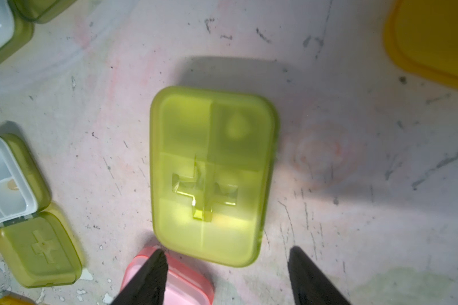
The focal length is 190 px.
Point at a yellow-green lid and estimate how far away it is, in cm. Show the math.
Pixel: (36, 248)
Endpoints: (24, 220), (51, 285)
Apparent size = √((51 - 24)² + (285 - 220)²) = 70 px
True size ≈ 7.1 cm
Depth = focal length · true size / apparent size = 190 · 7.1 / 70 = 19.3 cm
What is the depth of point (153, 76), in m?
0.12
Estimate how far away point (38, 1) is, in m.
0.13
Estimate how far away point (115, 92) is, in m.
0.14
